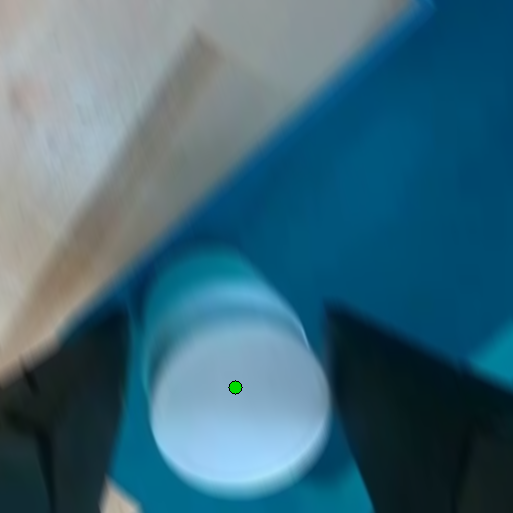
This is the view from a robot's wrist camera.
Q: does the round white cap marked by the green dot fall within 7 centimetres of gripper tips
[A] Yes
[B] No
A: A
